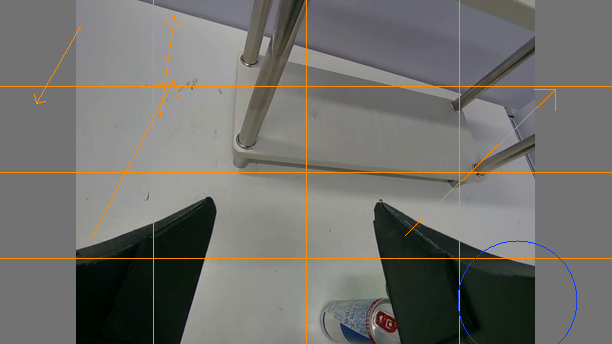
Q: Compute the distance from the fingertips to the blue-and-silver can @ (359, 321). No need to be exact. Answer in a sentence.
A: The gap is 226 millimeters.
